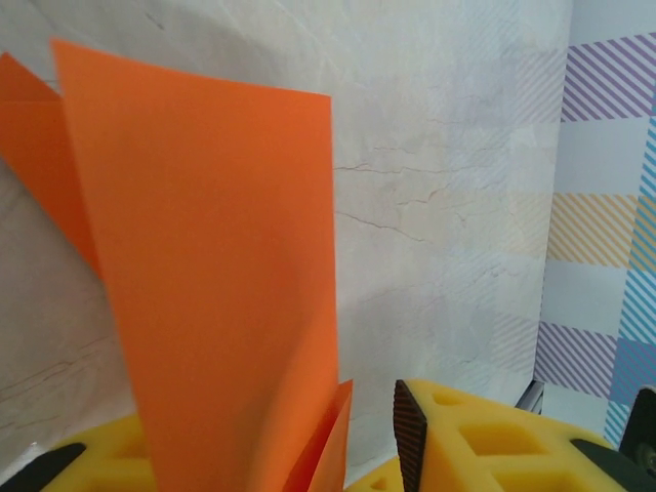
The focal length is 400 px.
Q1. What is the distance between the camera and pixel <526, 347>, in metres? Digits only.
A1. 0.449

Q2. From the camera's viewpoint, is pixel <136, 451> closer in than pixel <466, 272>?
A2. Yes.

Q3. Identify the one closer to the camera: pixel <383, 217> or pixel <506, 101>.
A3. pixel <383, 217>

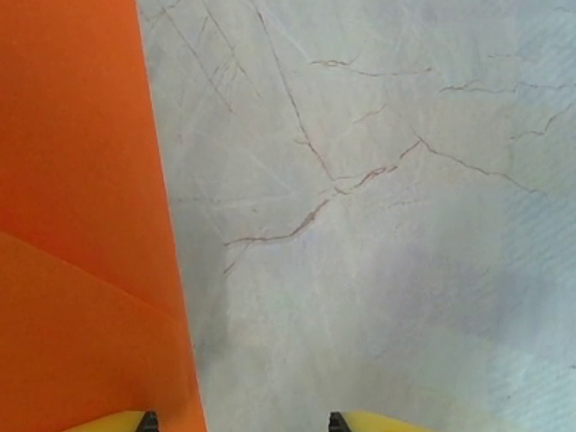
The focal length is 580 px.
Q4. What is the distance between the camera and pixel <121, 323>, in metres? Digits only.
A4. 0.086

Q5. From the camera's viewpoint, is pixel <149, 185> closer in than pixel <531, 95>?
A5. Yes.

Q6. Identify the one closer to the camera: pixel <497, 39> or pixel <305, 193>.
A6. pixel <305, 193>

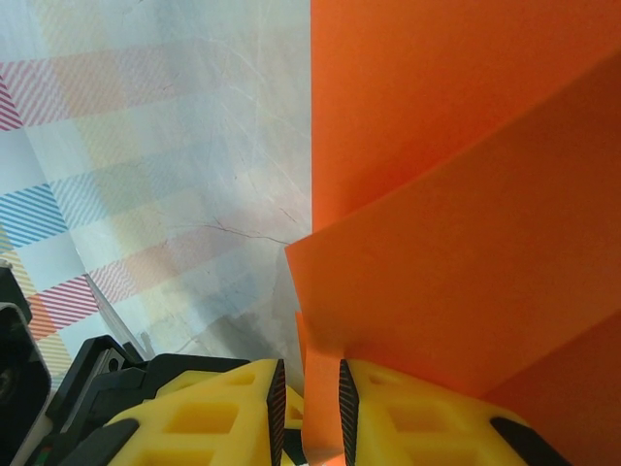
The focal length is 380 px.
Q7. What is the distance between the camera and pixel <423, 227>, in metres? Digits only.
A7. 0.063

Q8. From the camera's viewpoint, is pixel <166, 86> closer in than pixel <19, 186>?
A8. Yes.

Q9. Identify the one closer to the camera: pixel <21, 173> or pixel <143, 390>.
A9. pixel <143, 390>

